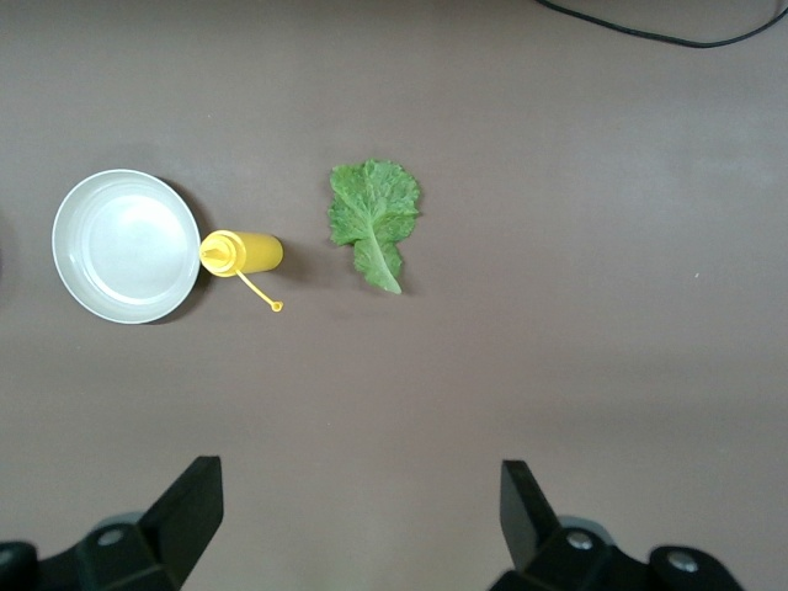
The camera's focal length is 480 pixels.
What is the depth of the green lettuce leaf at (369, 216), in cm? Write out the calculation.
Real size ≈ 13.9 cm
Edge pixels: (358, 269), (382, 161)
Size in the image = sqrt((382 - 358)^2 + (269 - 161)^2) = 111 px
Distance = focal length * real size / size in the image = 480 * 13.9 / 111 = 60.1 cm
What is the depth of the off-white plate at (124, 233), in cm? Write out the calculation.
Real size ≈ 19.8 cm
Edge pixels: (125, 170), (125, 323)
Size in the image = 323 - 170 = 153 px
Distance = focal length * real size / size in the image = 480 * 19.8 / 153 = 62.1 cm
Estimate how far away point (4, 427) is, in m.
0.68
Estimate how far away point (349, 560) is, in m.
0.67
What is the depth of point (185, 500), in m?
0.12
